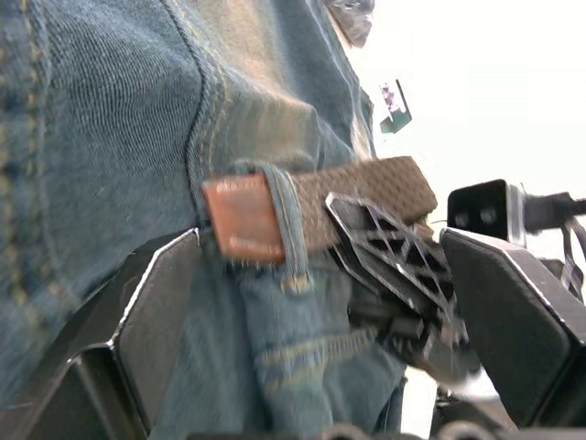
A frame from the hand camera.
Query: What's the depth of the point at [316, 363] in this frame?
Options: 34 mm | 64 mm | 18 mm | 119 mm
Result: 119 mm
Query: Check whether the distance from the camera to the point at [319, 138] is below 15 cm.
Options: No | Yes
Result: No
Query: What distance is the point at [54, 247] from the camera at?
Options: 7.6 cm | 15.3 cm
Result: 7.6 cm
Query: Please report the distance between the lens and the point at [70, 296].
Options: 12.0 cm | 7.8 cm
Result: 7.8 cm
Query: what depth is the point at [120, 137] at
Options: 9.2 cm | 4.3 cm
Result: 9.2 cm
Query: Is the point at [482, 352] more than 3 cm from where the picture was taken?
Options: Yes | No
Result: Yes
